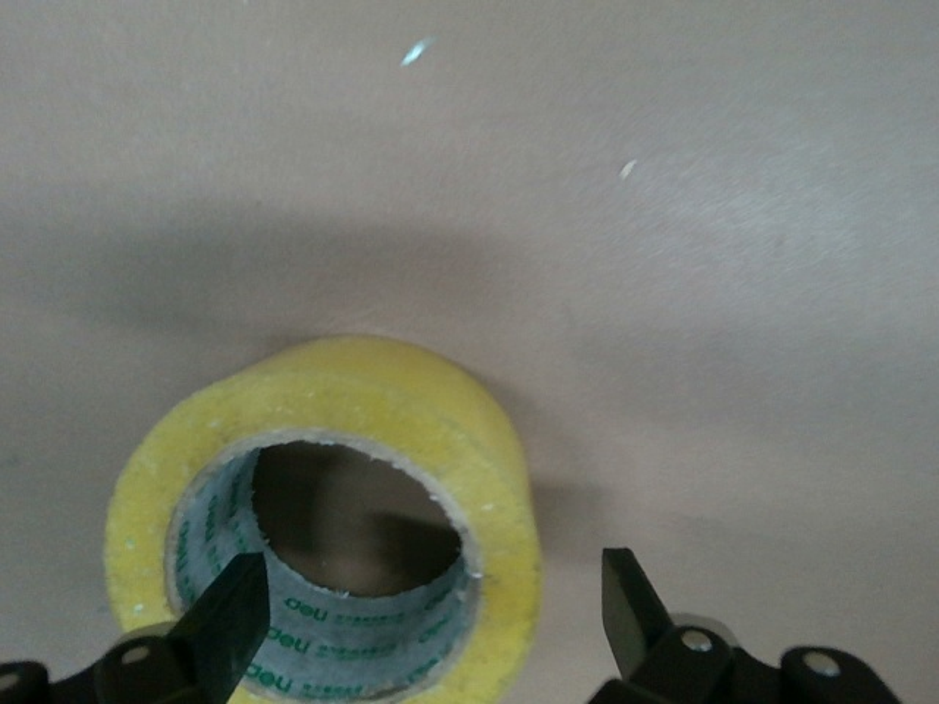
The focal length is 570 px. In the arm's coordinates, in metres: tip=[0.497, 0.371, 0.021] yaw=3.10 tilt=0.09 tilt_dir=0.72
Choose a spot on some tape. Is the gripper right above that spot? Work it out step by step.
Tape: at (448, 638)
Spot straight below the gripper: (441, 535)
Offset right in the picture ≈ 0.005 m
Offset up in the picture ≈ -0.010 m
Picture right, in the arm's axes = (cos(yaw), sin(yaw)) = (cos(3.10), sin(3.10)) = (-0.999, 0.042)
Picture up, in the arm's axes = (-sin(yaw), cos(yaw)) = (-0.042, -0.999)
Move = offset right * picture right + offset up * picture up = 0.005 * (-0.999, 0.042) + (-0.010) * (-0.042, -0.999) = (-0.005, 0.010) m
New position = tip + move = (0.497, 0.371) + (-0.005, 0.010) = (0.492, 0.381) m
Length of the move = sqrt((-0.005)^2 + 0.010^2) = 0.011 m
Lined up (within 0.02 m)? 0.011 < 0.02, so yes
